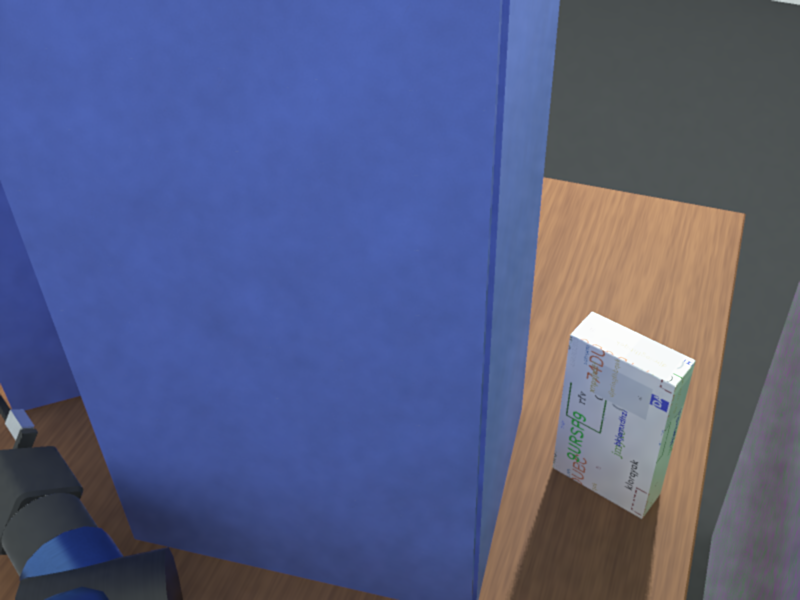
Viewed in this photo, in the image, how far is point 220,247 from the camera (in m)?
0.58

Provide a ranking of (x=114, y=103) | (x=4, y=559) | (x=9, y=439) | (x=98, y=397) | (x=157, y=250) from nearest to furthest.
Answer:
(x=114, y=103) < (x=157, y=250) < (x=98, y=397) < (x=4, y=559) < (x=9, y=439)

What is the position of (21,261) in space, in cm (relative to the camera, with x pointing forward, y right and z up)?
(86.2, -34.2, 3.5)

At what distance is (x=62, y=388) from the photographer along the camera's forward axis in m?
0.97

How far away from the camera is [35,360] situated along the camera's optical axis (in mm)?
939

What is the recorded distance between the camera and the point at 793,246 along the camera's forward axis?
219.7 centimetres

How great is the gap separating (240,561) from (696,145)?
2.01 meters

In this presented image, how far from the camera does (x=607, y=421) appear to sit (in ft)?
2.69

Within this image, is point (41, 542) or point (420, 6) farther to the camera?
point (41, 542)

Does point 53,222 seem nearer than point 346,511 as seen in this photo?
Yes

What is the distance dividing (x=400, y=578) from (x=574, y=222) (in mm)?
559

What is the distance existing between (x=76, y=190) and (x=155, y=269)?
0.227 feet

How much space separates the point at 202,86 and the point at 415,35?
125mm

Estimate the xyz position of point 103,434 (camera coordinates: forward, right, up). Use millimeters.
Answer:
(759, -236, -107)

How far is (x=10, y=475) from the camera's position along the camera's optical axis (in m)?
0.77

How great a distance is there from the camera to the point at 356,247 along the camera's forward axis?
1.820 ft

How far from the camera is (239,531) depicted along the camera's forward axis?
80.4cm
